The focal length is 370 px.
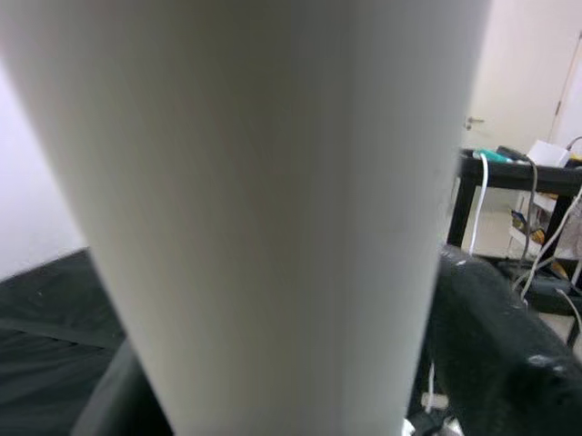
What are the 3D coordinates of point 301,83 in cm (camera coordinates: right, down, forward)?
(0.1, -1.6, 4.4)

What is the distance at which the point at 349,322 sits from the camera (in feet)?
0.198

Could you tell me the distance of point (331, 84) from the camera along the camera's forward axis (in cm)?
4.4

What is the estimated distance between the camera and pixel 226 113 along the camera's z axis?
0.044 meters

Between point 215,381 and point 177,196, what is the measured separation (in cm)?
3.4

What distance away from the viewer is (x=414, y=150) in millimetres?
51

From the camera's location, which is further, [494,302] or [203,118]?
[494,302]

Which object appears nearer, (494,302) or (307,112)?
(307,112)

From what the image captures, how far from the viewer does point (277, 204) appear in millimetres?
49

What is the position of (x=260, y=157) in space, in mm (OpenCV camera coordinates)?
(-4, -7, 47)

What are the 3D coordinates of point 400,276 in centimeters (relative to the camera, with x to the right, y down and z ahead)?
(1.8, 1.0, 6.1)

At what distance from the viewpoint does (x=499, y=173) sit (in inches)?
29.05

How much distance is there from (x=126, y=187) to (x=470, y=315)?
6.1cm

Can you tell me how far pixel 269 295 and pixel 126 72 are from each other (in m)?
0.035

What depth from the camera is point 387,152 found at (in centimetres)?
4.9

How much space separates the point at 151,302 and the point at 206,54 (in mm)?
38

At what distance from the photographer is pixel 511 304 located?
0.065 m

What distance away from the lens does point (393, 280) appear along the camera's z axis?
60 millimetres
